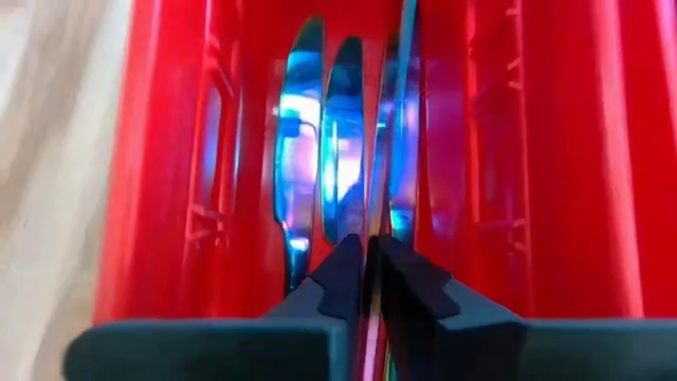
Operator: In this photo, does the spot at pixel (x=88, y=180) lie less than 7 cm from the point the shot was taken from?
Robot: no
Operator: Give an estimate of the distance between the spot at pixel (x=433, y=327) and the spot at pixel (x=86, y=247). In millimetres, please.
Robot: Around 156 mm.
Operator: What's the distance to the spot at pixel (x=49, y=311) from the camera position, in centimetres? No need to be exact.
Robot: About 15 cm from the camera.
